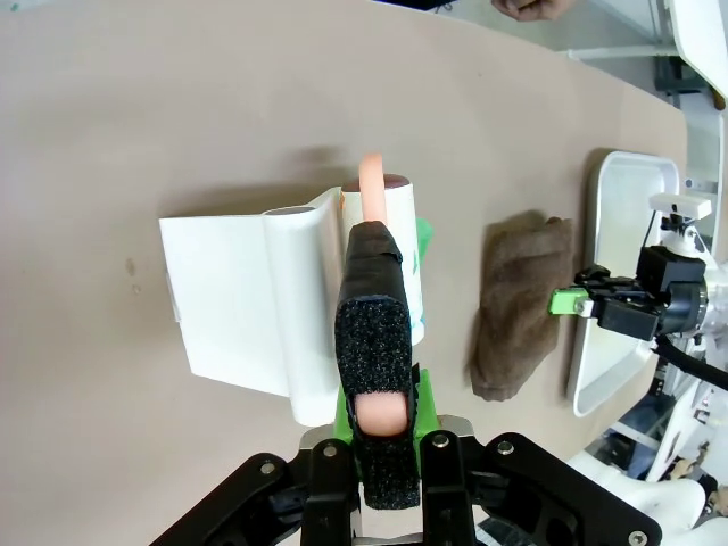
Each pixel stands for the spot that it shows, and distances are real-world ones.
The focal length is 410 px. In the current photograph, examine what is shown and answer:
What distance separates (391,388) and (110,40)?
24.0 centimetres

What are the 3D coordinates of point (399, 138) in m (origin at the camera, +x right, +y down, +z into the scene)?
(0.021, -0.115, 0.288)

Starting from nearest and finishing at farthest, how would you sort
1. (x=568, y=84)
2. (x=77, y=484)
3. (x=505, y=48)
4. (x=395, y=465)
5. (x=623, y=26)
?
1. (x=395, y=465)
2. (x=77, y=484)
3. (x=505, y=48)
4. (x=568, y=84)
5. (x=623, y=26)

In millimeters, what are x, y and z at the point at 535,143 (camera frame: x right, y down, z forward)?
(161, -148, 366)

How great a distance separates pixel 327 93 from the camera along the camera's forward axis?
0.820 ft

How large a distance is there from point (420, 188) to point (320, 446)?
0.239m

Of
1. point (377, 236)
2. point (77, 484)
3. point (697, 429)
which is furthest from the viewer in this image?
point (697, 429)

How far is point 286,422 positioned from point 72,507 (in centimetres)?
19.0

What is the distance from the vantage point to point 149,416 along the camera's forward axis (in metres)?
0.243

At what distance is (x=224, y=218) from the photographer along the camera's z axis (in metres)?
0.198

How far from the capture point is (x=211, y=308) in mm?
221

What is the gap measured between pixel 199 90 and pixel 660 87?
3.646 metres

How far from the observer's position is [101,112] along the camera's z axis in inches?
7.15

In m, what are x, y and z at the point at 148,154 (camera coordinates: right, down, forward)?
(-0.129, -0.081, 0.204)

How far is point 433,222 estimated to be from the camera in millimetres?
324

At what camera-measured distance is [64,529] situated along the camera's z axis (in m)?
0.219

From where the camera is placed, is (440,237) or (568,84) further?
(568,84)

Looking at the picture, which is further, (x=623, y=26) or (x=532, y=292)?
(x=623, y=26)

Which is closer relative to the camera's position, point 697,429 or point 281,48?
point 281,48

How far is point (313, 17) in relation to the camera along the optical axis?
9.02 inches

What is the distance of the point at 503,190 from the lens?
1.171 ft

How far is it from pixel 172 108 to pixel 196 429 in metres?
0.213

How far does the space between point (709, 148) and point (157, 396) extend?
395.3 centimetres
